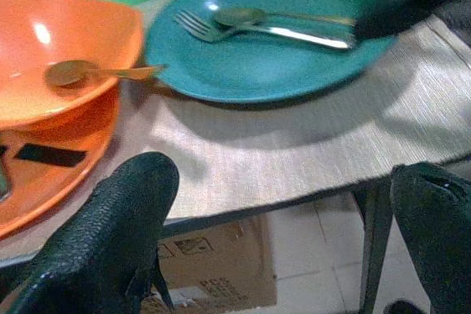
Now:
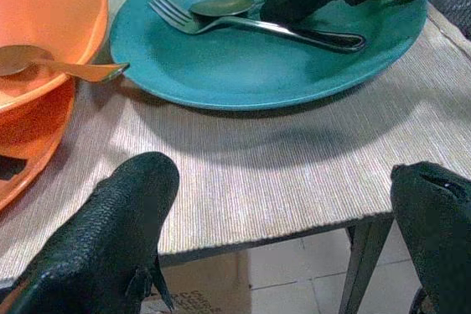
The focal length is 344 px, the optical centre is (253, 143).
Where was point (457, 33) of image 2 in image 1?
[443, 27]
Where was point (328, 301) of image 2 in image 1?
[350, 288]
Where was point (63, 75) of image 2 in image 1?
[110, 79]
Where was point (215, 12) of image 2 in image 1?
[231, 21]
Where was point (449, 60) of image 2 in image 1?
[434, 50]
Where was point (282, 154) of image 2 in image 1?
[292, 137]
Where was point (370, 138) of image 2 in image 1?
[364, 119]
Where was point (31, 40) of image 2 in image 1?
[79, 55]
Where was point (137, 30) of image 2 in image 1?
[166, 41]
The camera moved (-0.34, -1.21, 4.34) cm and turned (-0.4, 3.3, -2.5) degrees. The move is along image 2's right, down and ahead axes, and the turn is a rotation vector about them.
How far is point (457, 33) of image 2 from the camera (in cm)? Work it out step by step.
Same point in image 1: (443, 27)
Lens distortion: small
Corrected for the turn = (443, 27) rotated by (0.4, -3.3, 2.5) degrees = (423, 36)
Disparity in x = 423 − 457 = -34 px
Pixels from centre = 423 − 253 = 170 px
Depth = (focal length × move right − pixels from centre × move ahead) / disparity = (344 × (-0.34) − 170 × 4.34) / (-34) = (-116.96 − 737.8) / (-34) = -854.76 / (-34) = 25.1 cm
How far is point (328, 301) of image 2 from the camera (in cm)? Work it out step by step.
Same point in image 1: (350, 288)
Lens distortion: small
Corrected for the turn = (350, 288) rotated by (0.4, -3.3, 2.5) degrees = (322, 287)
Disparity in y = 287 − 301 = -14 px
Pixels from centre = 287 − 143 = 144 px
Depth = (focal length × move down − pixels from centre × move ahead) / disparity = (344 × (-1.21) − 144 × 4.34) / (-14) = (-416.24 − 624.96) / (-14) = -1041.2 / (-14) = 74.4 cm
